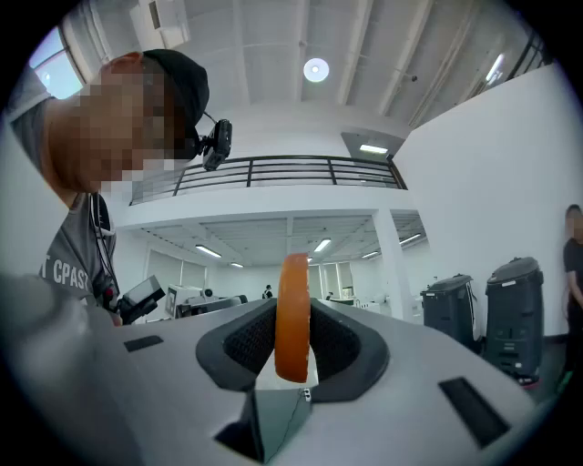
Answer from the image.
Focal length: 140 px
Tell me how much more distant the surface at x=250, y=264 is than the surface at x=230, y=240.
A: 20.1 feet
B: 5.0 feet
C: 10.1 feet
C
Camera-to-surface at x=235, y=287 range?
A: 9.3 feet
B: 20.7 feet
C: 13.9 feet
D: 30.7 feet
B
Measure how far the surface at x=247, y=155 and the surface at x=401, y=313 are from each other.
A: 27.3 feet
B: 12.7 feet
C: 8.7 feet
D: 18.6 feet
B
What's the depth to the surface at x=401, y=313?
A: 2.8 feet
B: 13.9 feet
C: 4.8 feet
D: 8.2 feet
C
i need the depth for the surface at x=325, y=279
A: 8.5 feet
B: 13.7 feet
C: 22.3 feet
C
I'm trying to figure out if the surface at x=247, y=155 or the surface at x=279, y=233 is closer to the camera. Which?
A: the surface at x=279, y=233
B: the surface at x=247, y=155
B
